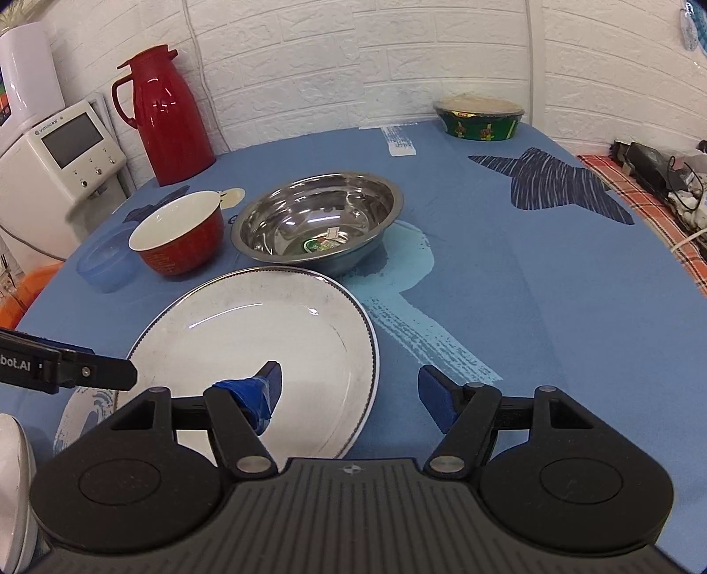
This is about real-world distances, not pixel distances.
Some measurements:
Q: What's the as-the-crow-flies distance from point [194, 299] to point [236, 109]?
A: 0.55m
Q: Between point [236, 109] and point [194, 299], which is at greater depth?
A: point [236, 109]
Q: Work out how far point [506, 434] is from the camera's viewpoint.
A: 0.14m
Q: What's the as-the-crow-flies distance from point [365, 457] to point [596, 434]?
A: 0.13m
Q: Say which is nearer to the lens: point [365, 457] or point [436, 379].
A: point [436, 379]
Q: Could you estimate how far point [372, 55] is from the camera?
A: 0.52m
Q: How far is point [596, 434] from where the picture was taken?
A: 0.05m
